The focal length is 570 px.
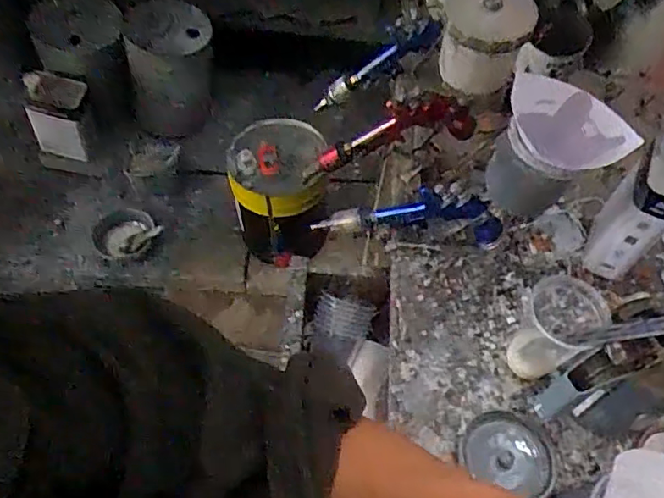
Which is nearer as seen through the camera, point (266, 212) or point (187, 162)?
point (266, 212)

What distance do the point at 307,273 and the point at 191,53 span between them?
104.1cm

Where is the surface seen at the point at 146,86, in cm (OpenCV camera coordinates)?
(-53.5, -46.9, 164.8)

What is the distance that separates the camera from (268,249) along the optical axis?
5.375 feet

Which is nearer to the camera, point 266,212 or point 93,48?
point 266,212

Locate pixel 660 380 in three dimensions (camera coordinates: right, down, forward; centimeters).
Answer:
(33.6, 13.5, 58.4)

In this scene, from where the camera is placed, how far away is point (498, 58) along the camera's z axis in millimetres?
642

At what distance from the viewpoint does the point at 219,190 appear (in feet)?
5.615

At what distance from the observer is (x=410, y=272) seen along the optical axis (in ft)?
2.586

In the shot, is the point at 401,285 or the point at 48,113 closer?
the point at 401,285

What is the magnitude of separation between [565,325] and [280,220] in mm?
887

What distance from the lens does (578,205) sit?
33.70 inches

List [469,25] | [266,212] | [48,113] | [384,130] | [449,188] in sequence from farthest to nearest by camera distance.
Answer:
[48,113]
[266,212]
[384,130]
[449,188]
[469,25]

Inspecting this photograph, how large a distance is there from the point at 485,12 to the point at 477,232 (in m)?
0.286

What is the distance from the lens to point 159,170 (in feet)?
5.701

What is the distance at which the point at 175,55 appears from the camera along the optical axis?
1.649m

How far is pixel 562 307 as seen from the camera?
2.498 ft

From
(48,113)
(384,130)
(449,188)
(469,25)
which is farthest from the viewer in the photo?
(48,113)

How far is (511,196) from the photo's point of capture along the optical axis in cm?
63.5

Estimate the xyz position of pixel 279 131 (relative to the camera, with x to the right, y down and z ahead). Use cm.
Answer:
(-13.4, -30.3, 147.1)

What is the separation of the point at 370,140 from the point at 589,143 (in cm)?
31.7

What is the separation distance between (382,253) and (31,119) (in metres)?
1.242

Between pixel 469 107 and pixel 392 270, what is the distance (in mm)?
243
